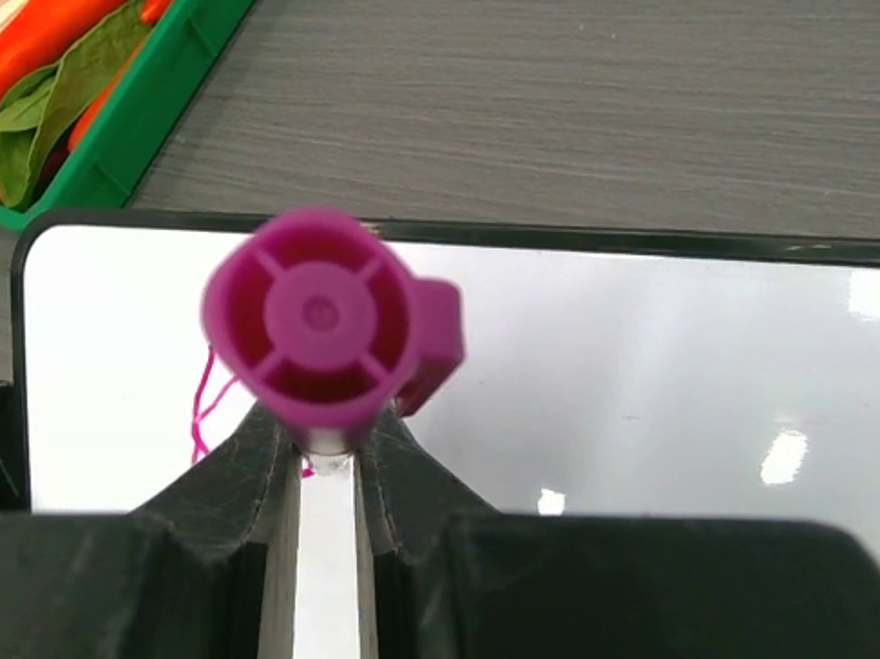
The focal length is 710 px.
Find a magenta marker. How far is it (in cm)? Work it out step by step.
Position in the image: (315, 315)
Edge pixels: (255, 394), (401, 263)
Apparent size = √((401 − 255)² + (394 − 263)²) = 196 px
Physical size ≈ 1.7 cm
Depth = focal length × physical size ÷ apparent size = 710 × 1.7 ÷ 196 = 6.2 cm
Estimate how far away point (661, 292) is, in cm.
15.4
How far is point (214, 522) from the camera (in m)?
0.076
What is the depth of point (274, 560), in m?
0.073
